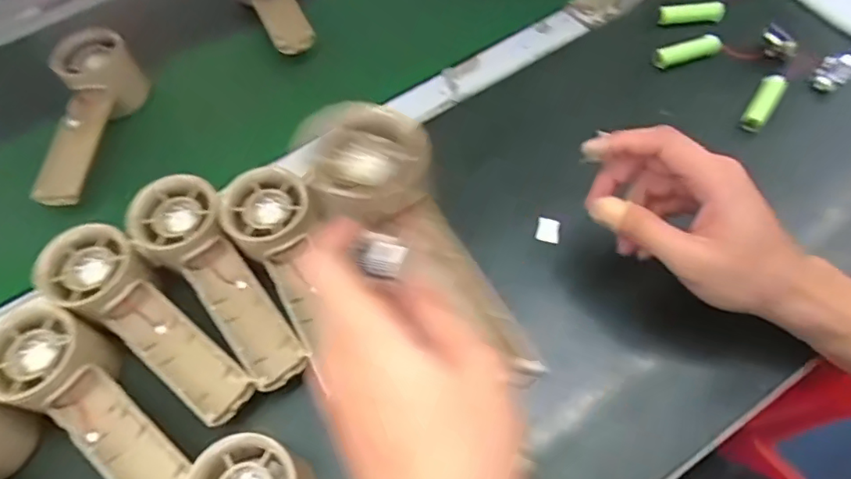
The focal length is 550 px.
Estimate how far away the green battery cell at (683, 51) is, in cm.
45.8
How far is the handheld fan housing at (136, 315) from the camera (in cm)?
34.2
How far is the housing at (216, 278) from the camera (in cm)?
35.0
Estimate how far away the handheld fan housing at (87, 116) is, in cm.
45.2
